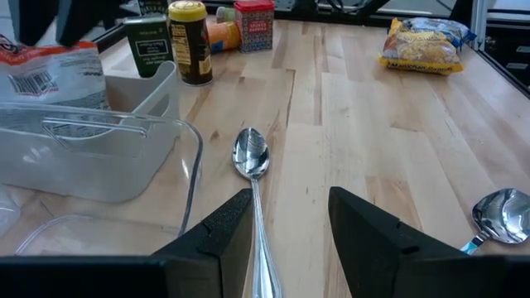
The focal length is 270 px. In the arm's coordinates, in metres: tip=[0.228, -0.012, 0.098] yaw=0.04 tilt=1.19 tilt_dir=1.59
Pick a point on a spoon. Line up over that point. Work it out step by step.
Spoon: at (501, 211)
Going straight down, the gripper lands: below the image
Offset right in the image ≈ 0.195 m
Offset up in the image ≈ 0.067 m
Image right, in the arm's axes = (cos(yaw), sin(yaw)) = (cos(0.04), sin(0.04)) = (0.999, 0.040)
Image up, in the arm's axes = (-sin(yaw), cos(yaw)) = (-0.040, 0.999)
Move = offset right * image right + offset up * image up = 0.195 * (0.999, 0.040) + 0.067 * (-0.040, 0.999) = (0.192, 0.075) m
Goal = tip + move = (0.228, -0.012) + (0.192, 0.075) = (0.420, 0.063) m
Length of the move = sqrt(0.192^2 + 0.075^2) = 0.206 m
Lined up to begin with (within 0.02 m)? 0.206 >= 0.02, so no
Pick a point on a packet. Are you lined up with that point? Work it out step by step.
Packet: at (420, 52)
Going straight down, the gripper lands: below the image
Offset right in the image ≈ 0.246 m
Offset up in the image ≈ 0.367 m
Image right, in the arm's axes = (cos(yaw), sin(yaw)) = (cos(0.04), sin(0.04)) = (0.999, 0.040)
Image up, in the arm's axes = (-sin(yaw), cos(yaw)) = (-0.040, 0.999)
Move = offset right * image right + offset up * image up = 0.246 * (0.999, 0.040) + 0.367 * (-0.040, 0.999) = (0.231, 0.376) m
Goal = tip + move = (0.228, -0.012) + (0.231, 0.376) = (0.459, 0.364) m
Length of the move = sqrt(0.231^2 + 0.376^2) = 0.441 m
Lined up (within 0.02 m)? 0.441 >= 0.02, so no
